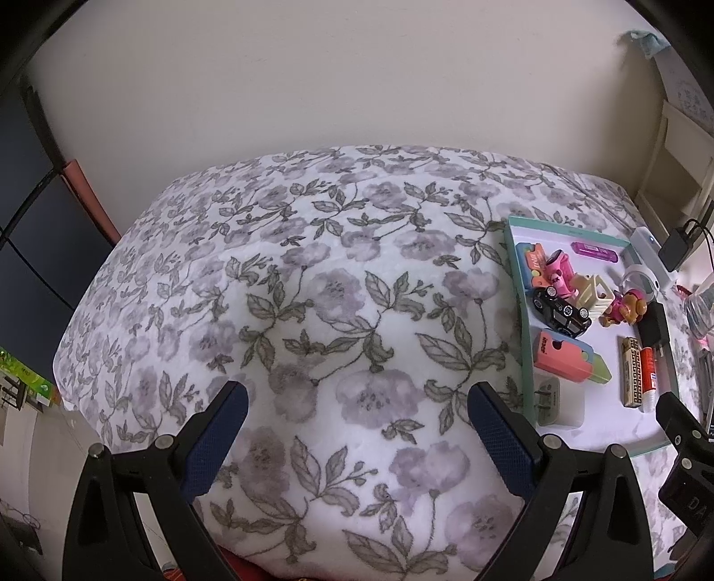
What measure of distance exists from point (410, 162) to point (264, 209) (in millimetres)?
280

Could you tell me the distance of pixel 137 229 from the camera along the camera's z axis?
552 mm

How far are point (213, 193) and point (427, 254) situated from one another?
0.508 metres

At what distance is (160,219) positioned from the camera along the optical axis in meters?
0.537

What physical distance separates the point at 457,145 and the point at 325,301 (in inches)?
17.48

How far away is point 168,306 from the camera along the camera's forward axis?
352mm

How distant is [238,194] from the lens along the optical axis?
49.9 cm

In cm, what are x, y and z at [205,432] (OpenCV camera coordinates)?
(-4.8, 4.0, 7.2)

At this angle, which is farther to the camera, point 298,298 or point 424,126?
point 424,126

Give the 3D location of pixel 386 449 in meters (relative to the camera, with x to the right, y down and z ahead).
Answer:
(0.026, 0.122, 0.211)

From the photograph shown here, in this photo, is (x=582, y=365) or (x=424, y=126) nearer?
(x=582, y=365)

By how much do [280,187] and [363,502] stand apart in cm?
50.7

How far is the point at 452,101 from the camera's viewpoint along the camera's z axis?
1.323 ft

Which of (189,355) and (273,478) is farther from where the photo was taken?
(189,355)

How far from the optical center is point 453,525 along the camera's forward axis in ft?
0.531

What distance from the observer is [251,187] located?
1.653 feet

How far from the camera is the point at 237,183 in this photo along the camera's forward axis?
53.4 centimetres
